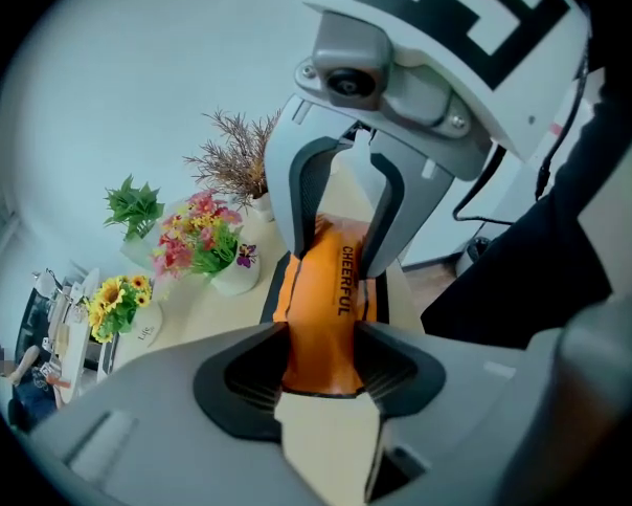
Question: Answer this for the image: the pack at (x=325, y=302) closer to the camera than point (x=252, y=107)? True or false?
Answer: true

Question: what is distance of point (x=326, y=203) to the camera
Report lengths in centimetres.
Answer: 43.9 cm

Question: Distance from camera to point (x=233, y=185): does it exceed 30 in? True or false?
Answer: false

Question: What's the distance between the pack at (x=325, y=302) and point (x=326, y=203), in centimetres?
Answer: 38.2 cm

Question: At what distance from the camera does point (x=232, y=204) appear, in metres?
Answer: 0.494 m

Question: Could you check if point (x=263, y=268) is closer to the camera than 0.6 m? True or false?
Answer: true

